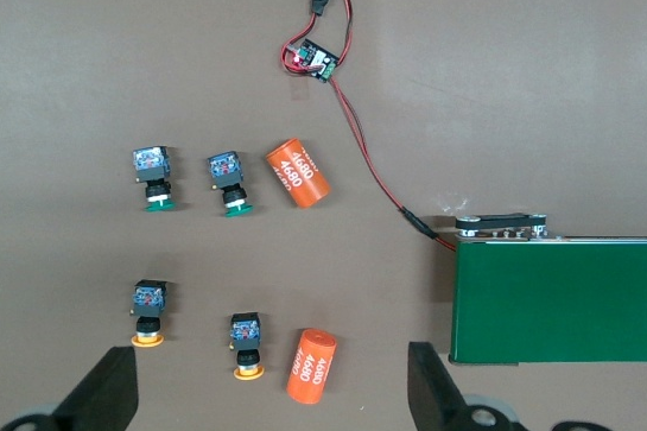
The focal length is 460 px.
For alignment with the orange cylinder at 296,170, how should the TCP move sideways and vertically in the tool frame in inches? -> right by 0.0, then up by 1.6
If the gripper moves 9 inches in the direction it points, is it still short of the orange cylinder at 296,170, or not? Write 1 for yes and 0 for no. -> 1
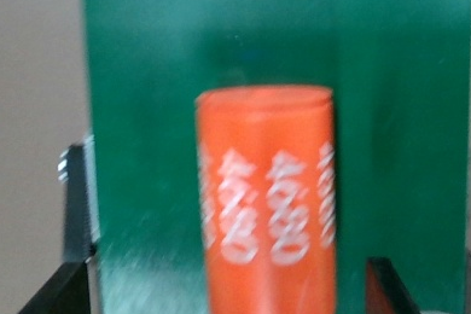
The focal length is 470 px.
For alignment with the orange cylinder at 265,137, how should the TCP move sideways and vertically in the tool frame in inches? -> right by 0.5, then up by 2.0
